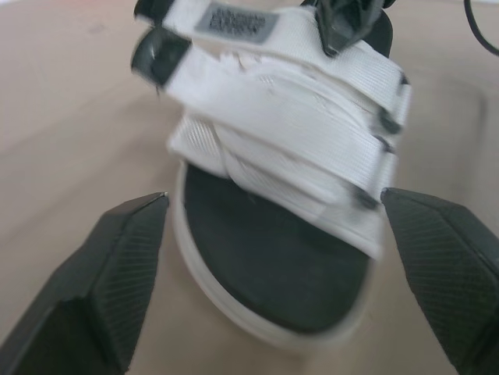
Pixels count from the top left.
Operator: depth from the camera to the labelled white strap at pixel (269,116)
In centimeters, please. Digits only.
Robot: 14
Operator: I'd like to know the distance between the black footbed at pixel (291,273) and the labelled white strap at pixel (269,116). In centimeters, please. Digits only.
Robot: 7
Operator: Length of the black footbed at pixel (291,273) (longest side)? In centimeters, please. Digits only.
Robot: 7
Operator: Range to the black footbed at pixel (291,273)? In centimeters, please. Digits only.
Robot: 12
